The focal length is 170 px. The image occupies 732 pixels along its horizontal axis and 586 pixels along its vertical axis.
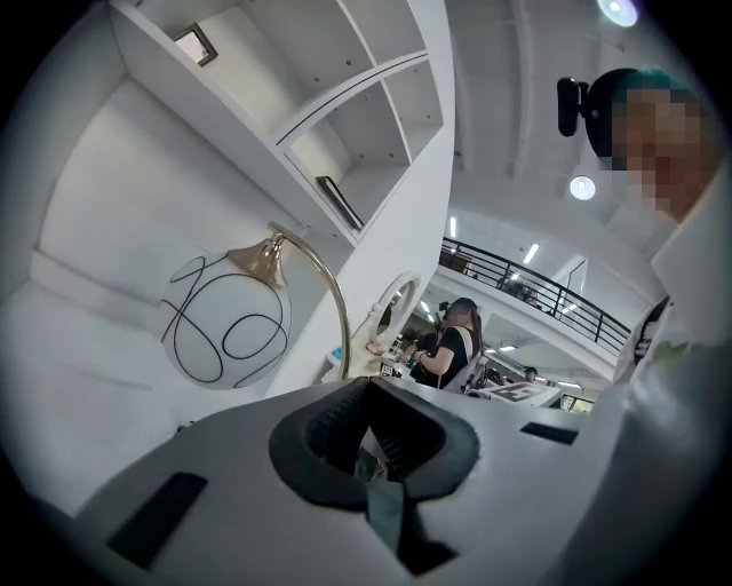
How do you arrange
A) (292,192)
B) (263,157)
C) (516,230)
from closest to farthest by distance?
(263,157) < (292,192) < (516,230)

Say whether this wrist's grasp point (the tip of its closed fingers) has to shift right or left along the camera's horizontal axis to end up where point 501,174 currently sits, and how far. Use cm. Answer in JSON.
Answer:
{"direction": "right", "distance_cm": 370.4}

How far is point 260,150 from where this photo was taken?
210mm

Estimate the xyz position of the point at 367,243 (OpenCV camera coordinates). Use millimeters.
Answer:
(2, -138, 473)

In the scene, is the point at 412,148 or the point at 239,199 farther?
the point at 412,148

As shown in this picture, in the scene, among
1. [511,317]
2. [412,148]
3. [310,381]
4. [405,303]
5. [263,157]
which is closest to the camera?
[263,157]

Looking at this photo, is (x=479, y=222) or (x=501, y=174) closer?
(x=501, y=174)

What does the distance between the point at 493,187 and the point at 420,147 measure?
17.830 feet

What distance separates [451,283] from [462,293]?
36.7 centimetres

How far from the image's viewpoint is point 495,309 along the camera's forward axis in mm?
3302

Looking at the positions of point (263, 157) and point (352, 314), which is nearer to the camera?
point (263, 157)

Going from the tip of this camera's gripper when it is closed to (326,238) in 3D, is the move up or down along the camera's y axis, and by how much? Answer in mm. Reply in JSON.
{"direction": "up", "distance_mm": 218}

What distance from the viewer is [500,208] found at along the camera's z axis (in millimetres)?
4032

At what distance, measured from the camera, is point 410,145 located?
496mm

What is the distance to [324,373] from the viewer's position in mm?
1081

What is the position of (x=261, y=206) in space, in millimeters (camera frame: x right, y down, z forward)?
(-306, -249, 425)

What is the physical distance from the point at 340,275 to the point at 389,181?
0.319 metres

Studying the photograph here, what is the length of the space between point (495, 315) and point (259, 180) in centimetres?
437.6

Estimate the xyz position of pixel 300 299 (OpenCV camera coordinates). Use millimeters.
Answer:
(-188, 20, 468)

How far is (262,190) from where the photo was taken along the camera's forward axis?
404 millimetres

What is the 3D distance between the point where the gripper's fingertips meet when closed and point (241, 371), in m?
0.111

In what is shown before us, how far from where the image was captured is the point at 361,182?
51.5 cm

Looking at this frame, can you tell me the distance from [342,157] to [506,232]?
5774 mm

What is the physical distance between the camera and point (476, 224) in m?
4.684

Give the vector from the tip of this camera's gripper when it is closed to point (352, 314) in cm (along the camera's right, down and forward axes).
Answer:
(-9.4, 8.0, 93.0)

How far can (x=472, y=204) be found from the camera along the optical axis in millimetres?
4466

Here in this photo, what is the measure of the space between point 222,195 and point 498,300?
14.620 ft
